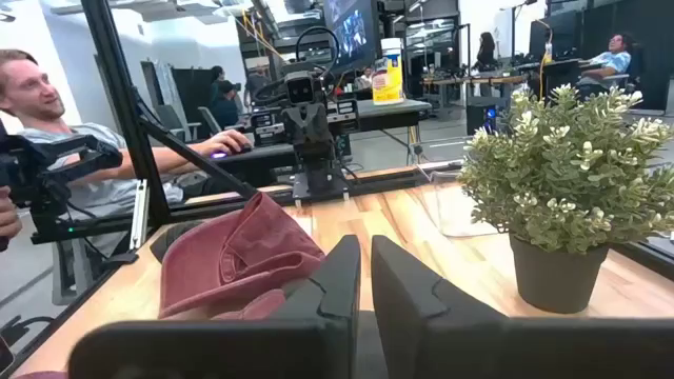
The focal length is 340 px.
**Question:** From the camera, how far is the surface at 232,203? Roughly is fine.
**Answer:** 79 centimeters

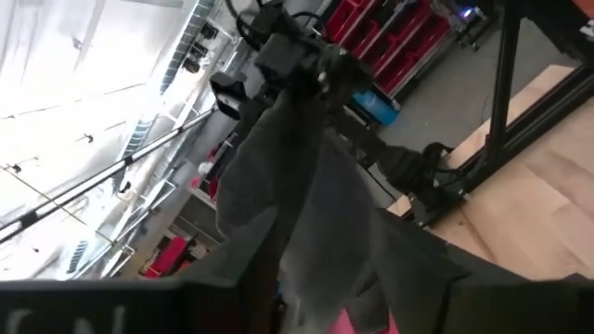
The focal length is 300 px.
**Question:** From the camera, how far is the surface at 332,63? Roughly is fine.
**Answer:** 33 centimeters

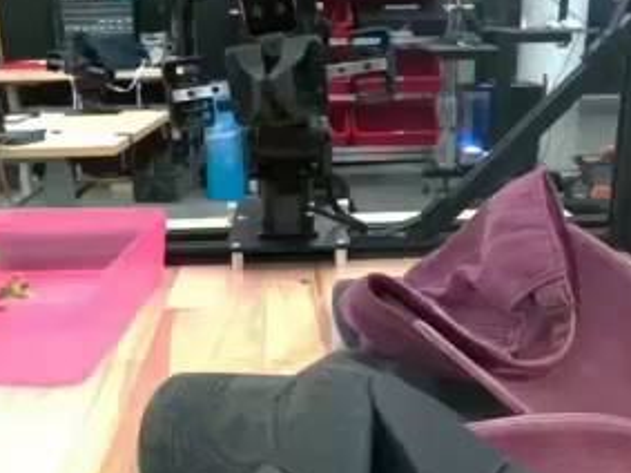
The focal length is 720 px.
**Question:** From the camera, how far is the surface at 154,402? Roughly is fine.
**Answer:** 41 centimeters

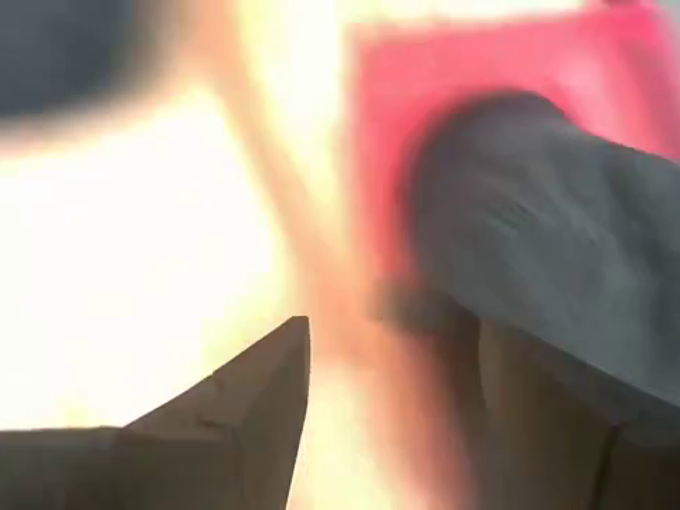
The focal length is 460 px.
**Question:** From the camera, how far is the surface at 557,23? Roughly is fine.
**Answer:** 28 centimeters

